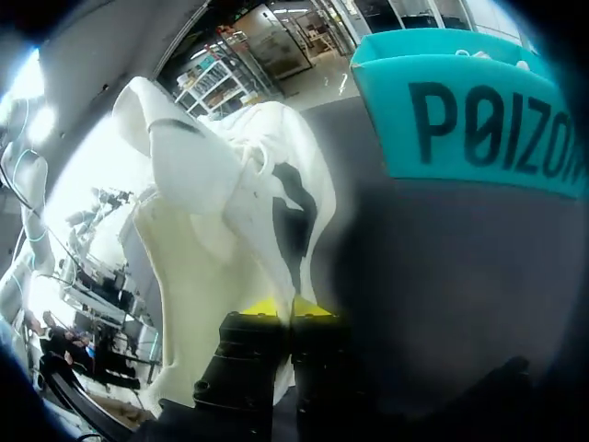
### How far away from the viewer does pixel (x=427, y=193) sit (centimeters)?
approx. 19.1 cm

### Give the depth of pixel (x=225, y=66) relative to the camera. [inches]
approx. 90.6 in

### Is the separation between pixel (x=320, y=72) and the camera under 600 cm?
yes

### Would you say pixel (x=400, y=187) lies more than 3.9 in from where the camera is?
yes

